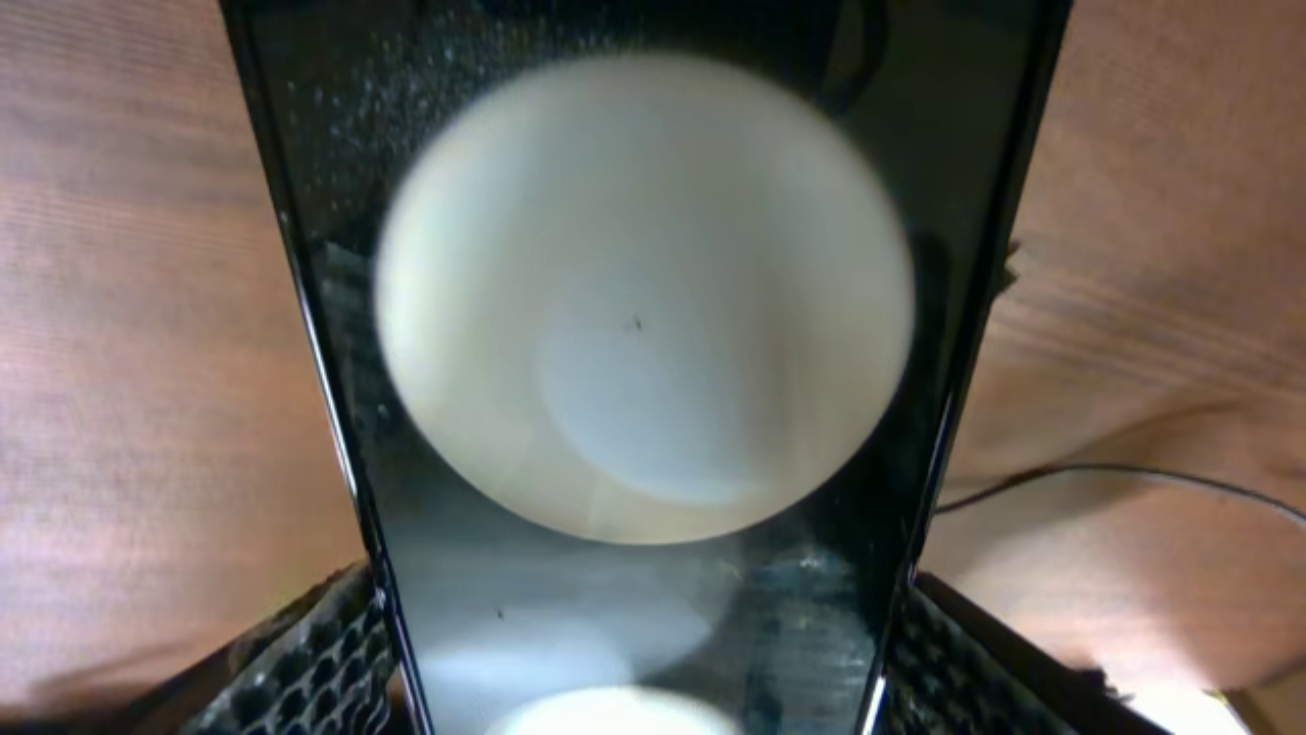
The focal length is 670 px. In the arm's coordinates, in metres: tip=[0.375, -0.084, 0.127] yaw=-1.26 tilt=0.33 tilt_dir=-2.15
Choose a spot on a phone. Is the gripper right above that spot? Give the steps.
Phone: at (727, 629)
Where the gripper would land: (647, 603)
Error right in the picture ≈ 0.010 m
Error up in the picture ≈ -0.001 m
Picture right, in the arm's axes = (cos(yaw), sin(yaw)) = (cos(-1.26), sin(-1.26)) = (0.306, -0.952)
Picture up, in the arm's axes = (-sin(yaw), cos(yaw)) = (0.952, 0.306)
Move = error right × picture right + error up × picture up = 0.010 × (0.306, -0.952) + (-0.001) × (0.952, 0.306) = (0.002, -0.010) m
New position = tip + move = (0.375, -0.084) + (0.002, -0.010) = (0.377, -0.094) m
Length of the move = √(0.002² + (-0.010)²) = 0.010 m
Lined up (within 0.02 m)? 0.010 < 0.02, so yes
